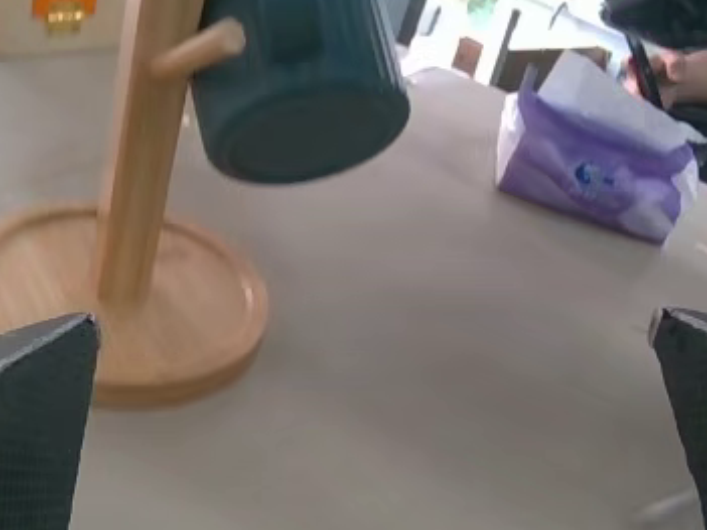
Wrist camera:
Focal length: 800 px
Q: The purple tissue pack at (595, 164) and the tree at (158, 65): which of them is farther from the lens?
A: The purple tissue pack
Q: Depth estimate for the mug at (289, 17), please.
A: Around 23.2 cm
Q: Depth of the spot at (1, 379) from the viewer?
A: Around 7.0 cm
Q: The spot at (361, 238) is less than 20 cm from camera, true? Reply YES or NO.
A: NO
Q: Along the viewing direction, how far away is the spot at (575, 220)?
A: Around 52.3 cm
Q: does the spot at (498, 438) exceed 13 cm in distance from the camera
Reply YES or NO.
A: YES
